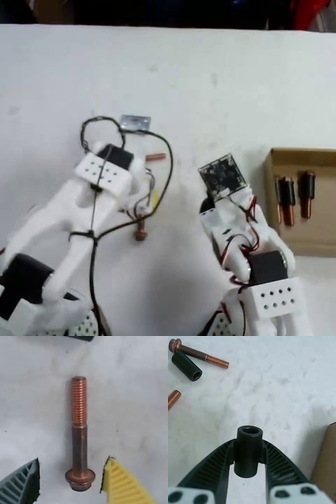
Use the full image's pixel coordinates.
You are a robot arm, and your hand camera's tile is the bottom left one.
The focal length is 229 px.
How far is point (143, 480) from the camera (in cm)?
17.5
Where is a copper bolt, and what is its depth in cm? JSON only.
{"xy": [79, 434], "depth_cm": 15.0}
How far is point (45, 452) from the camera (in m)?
0.164
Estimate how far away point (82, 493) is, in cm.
17.7
